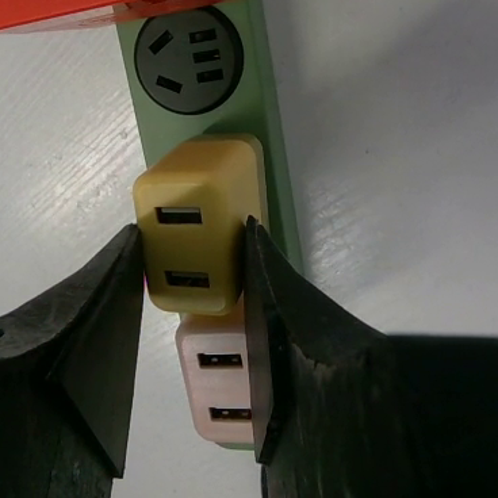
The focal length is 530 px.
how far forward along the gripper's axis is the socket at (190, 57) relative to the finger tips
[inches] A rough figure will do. About 2 in
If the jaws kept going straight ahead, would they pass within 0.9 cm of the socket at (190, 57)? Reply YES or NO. NO
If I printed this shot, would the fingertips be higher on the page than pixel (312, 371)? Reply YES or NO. YES
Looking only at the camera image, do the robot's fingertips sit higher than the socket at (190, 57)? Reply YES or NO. NO
